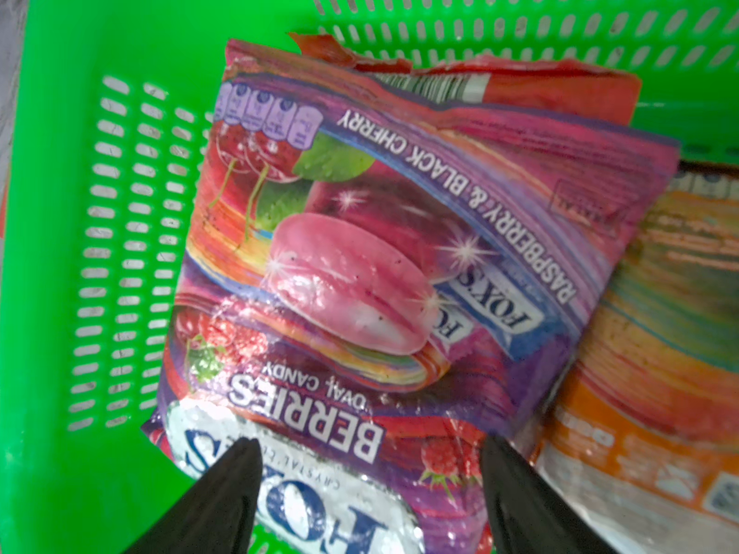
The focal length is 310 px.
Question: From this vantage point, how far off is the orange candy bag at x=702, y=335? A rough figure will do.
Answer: around 72mm

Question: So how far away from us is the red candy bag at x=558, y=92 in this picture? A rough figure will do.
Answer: around 87mm

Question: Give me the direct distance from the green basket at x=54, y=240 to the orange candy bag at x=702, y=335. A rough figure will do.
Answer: around 189mm

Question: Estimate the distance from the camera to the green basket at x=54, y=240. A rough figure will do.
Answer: around 105mm

